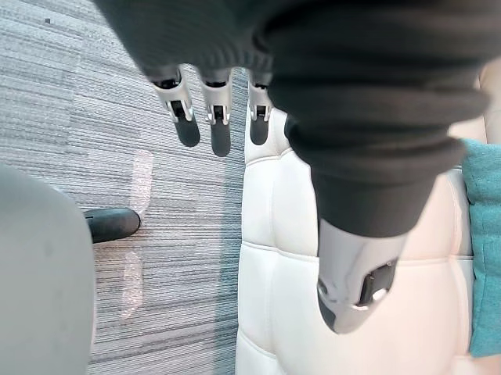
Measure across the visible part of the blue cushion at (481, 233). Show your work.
Real size ≈ 37.0 cm
Endpoints: (481, 144), (481, 356)
Apparent size = 356 - 144 = 212 px
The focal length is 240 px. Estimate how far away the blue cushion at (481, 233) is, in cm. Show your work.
Depth = focal length · real size / apparent size = 240 · 37.0 / 212 = 41.9 cm
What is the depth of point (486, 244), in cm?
41.2
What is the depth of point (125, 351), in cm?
49.2
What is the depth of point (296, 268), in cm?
38.3
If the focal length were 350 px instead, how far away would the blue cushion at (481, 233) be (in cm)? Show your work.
Depth = focal length · real size / apparent size = 350 · 37.0 / 212 = 61.1 cm
